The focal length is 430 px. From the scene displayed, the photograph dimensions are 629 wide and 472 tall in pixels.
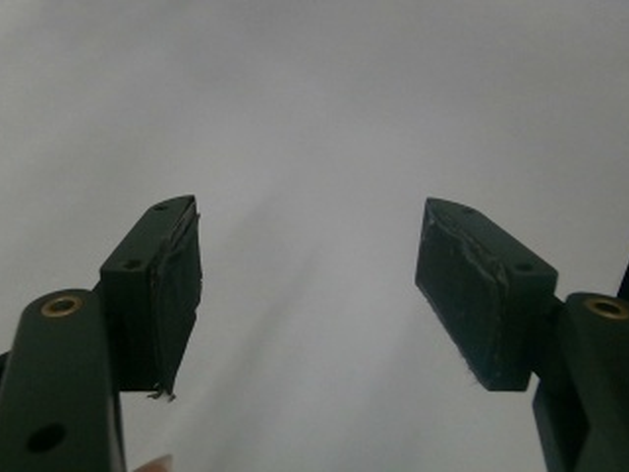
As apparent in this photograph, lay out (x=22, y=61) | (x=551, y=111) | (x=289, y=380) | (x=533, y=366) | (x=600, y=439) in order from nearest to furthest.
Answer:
(x=600, y=439)
(x=533, y=366)
(x=289, y=380)
(x=22, y=61)
(x=551, y=111)

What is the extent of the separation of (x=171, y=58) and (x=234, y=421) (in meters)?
0.18

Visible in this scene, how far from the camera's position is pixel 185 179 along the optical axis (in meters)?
0.19

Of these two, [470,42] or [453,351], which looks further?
[470,42]

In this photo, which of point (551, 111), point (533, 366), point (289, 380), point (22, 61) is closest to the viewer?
point (533, 366)

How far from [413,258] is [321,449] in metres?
0.09

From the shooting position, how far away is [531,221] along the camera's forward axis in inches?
8.62

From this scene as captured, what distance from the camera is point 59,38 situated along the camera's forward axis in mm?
206

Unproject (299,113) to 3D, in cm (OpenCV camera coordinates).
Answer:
(-0.8, -6.2, 21.6)

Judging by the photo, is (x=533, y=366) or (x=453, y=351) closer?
(x=533, y=366)

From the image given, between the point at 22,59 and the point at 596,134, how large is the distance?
1.003ft

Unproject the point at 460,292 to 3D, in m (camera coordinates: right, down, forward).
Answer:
(0.031, 0.012, 0.095)

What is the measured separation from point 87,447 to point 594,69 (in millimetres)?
320

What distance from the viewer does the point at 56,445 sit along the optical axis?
5.0cm

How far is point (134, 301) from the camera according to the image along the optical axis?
0.07 meters

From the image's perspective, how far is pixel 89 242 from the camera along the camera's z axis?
17.2 cm

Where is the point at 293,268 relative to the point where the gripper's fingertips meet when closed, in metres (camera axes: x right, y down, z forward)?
(-0.011, 0.012, 0.074)

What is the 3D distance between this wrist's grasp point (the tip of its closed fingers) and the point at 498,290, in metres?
0.04

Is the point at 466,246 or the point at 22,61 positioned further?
the point at 22,61

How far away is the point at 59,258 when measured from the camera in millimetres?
167

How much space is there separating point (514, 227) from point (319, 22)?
152 millimetres

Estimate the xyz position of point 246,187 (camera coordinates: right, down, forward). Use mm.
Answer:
(-32, -22, 195)

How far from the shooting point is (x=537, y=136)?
0.789ft

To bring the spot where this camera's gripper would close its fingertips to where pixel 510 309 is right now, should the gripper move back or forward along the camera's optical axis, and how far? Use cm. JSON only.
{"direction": "back", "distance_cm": 3.1}

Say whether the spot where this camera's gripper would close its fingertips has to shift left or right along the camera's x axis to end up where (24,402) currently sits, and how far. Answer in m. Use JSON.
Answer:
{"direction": "left", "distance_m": 0.039}

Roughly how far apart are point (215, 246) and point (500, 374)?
127mm

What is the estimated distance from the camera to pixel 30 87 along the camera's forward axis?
0.632 ft
